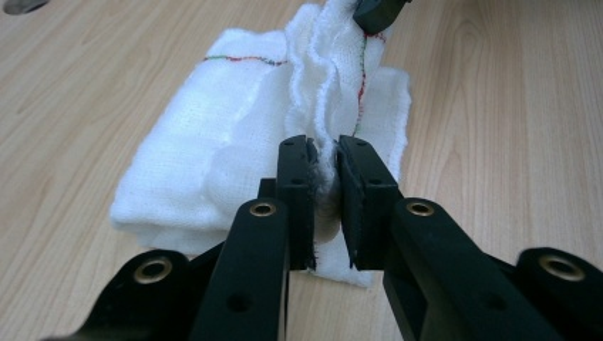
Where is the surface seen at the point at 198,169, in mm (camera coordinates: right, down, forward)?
(-45, 0, 135)

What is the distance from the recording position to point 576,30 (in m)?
0.219

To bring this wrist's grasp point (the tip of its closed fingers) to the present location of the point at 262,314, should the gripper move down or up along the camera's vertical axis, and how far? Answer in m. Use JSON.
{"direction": "down", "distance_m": 0.021}

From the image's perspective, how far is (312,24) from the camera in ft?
0.403

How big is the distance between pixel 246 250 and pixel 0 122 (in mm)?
262

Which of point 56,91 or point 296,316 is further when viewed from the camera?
point 56,91

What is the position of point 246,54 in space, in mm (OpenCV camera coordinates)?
(-32, -68, 181)

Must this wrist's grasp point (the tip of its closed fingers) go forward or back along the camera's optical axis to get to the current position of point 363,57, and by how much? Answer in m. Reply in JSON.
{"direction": "forward", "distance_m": 0.020}

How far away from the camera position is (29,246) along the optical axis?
6.70 inches

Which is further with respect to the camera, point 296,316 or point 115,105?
point 115,105

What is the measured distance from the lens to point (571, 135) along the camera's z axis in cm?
17.7

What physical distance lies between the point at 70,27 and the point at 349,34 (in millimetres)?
276

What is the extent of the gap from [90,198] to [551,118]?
0.918ft

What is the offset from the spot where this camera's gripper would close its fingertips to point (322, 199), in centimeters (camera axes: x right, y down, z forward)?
(-0.4, 0.7, -1.6)

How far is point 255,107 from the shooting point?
0.509ft

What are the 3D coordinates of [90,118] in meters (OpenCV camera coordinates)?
(-0.148, -0.036, 0.214)

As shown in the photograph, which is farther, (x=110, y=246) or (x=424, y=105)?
(x=424, y=105)

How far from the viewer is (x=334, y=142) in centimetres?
10.4

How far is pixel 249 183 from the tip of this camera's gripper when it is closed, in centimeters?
2.9

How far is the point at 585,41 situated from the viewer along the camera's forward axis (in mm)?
213

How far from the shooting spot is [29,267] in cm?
16.4

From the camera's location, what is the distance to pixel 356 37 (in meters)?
0.125

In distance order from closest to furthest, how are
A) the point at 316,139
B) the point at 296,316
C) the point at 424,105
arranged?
1. the point at 316,139
2. the point at 296,316
3. the point at 424,105

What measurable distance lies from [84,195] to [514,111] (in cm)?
26.6

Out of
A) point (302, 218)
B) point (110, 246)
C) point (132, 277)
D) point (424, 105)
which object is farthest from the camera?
point (424, 105)

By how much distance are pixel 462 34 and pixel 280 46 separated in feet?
0.461

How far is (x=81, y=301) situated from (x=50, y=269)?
29 millimetres
